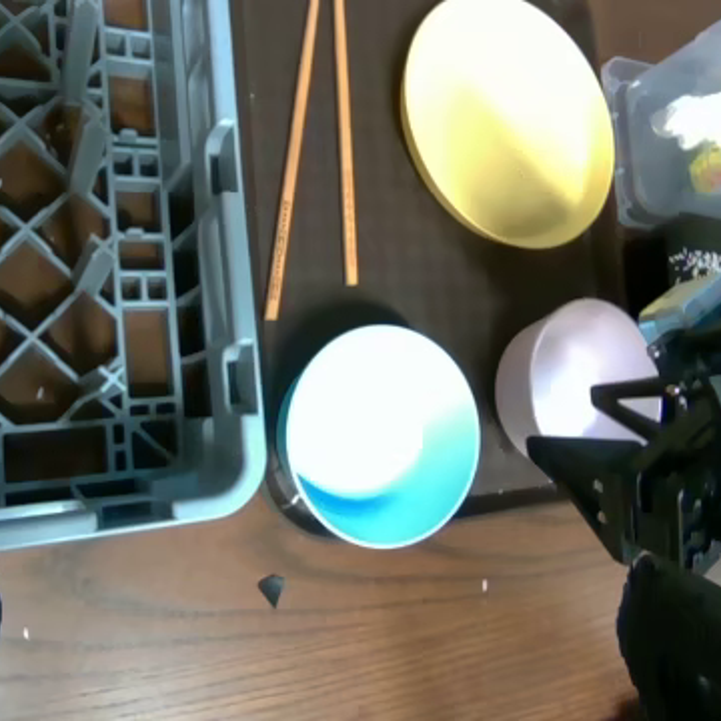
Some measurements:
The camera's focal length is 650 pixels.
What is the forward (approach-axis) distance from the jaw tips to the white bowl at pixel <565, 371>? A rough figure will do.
approximately 0.31 m

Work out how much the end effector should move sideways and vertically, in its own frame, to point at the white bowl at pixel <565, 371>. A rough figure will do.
0.18 m to the right and 0.12 m down

